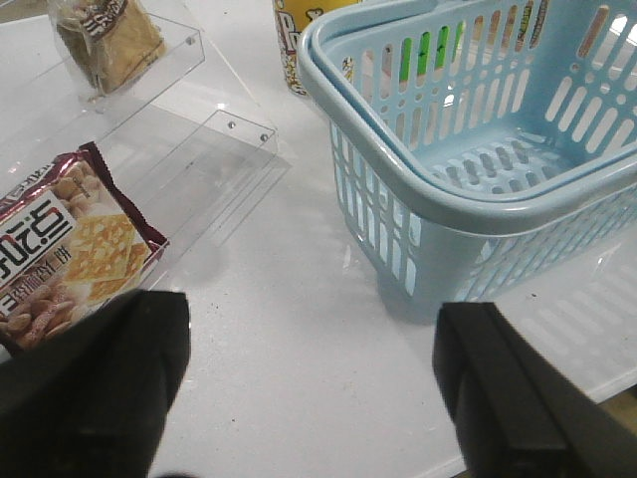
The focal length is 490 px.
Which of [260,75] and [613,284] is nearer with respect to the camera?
[613,284]

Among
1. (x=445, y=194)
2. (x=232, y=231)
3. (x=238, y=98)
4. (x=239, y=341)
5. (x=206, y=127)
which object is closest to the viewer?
(x=445, y=194)

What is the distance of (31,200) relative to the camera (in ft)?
1.12

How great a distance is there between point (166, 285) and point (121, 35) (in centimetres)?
22.2

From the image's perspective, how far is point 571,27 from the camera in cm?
47.2

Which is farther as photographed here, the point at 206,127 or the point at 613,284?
the point at 206,127

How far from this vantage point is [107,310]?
97 millimetres

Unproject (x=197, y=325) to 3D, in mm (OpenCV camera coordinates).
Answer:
(-104, 92, 418)

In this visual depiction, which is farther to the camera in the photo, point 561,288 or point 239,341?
point 561,288

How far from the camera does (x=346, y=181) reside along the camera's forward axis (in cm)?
42.1

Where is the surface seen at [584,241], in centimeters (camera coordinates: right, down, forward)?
(22.7, 2.1, 42.1)

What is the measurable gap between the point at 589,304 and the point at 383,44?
0.928 ft

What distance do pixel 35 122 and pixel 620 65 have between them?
636 mm

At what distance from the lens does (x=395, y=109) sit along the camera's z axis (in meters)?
0.46

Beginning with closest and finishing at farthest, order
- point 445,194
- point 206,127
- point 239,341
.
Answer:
point 445,194
point 239,341
point 206,127

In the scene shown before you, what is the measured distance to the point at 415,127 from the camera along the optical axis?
0.49 metres

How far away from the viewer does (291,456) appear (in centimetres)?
35.0

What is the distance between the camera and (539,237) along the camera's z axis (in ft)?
1.12

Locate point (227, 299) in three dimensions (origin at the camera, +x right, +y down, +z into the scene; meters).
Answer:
(-0.082, 0.073, 0.434)

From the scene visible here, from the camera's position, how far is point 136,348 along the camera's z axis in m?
0.09

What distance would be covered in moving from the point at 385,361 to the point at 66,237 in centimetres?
26.3

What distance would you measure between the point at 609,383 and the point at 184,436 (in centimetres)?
32.5

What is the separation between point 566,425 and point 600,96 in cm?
48.7
